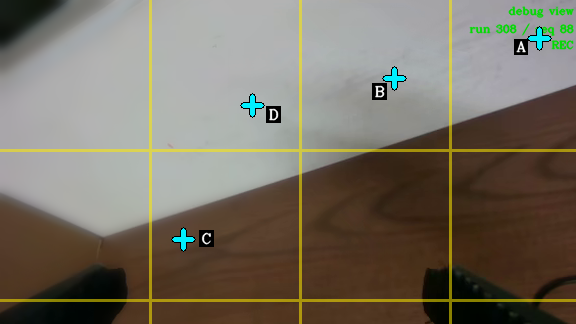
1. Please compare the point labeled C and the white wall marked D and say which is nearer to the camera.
The white wall marked D.
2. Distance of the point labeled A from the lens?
39.1cm.
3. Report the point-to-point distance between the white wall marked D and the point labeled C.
31.8cm.
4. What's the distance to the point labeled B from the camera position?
42.4cm.
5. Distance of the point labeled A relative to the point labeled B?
16.3cm.
